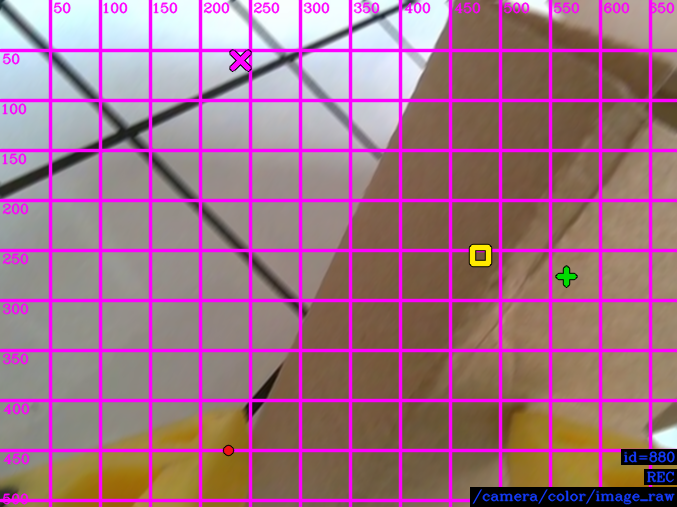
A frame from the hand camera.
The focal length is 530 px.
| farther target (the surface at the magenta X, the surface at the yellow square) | the surface at the magenta X |
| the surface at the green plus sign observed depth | 73mm |
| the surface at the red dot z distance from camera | 83mm |
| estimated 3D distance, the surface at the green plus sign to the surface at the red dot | 58mm |
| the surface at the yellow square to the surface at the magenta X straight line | 201mm |
